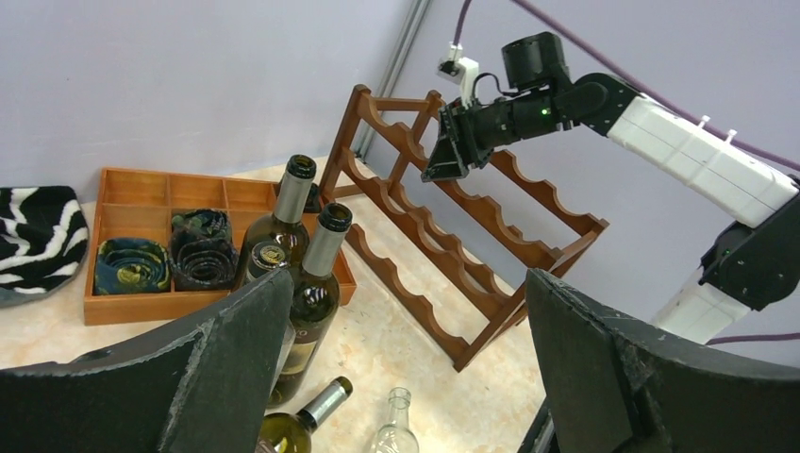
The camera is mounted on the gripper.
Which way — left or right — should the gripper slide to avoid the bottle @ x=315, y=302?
Right
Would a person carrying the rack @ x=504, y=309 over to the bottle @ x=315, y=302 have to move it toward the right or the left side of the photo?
Left
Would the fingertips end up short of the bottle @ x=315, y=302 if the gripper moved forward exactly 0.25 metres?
No
